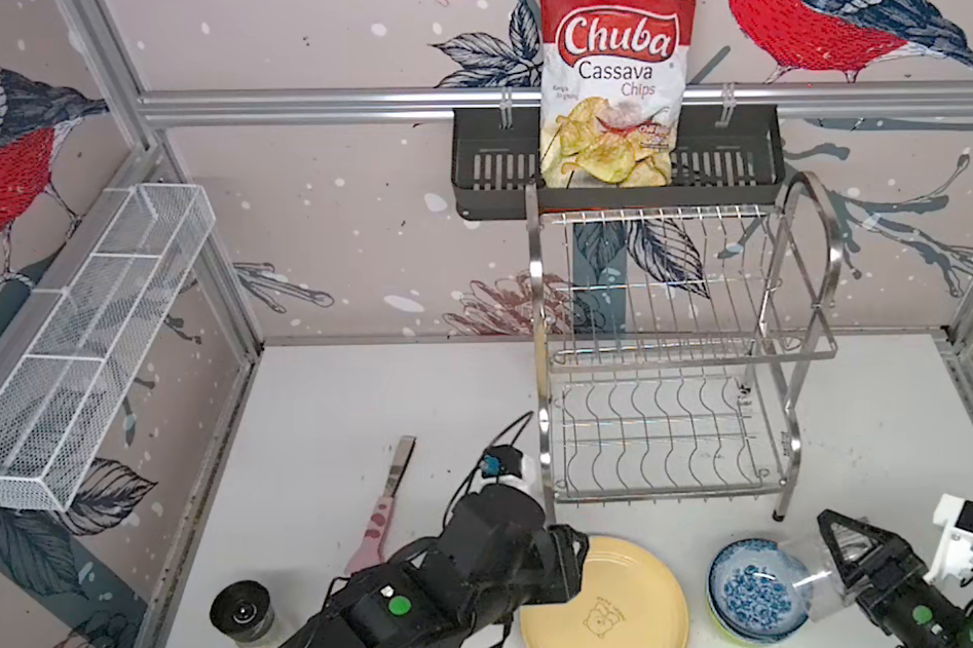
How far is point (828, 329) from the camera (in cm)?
79.1
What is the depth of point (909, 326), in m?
1.29
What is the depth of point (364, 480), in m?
1.06
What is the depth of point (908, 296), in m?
1.22
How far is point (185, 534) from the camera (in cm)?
106.7
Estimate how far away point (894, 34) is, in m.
0.92
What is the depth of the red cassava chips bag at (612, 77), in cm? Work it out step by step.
Physical size ≈ 16.6 cm
Edges: (540, 77), (683, 77)
Size in the image = 683 − 540 = 143 px
Focal length ≈ 750 px
Distance from the camera = focal length × physical size / size in the image = 750 × 16.6 / 143 = 87.1 cm
